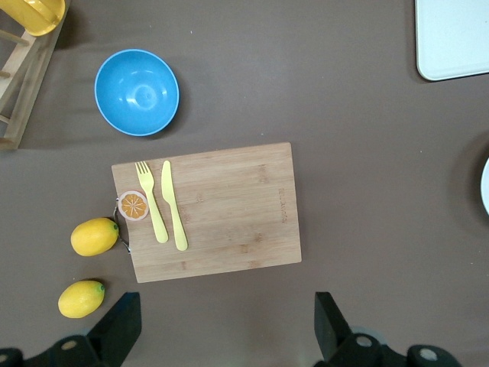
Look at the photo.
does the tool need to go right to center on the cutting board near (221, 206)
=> No.
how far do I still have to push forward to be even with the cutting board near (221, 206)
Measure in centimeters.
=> Around 39.4 centimeters.
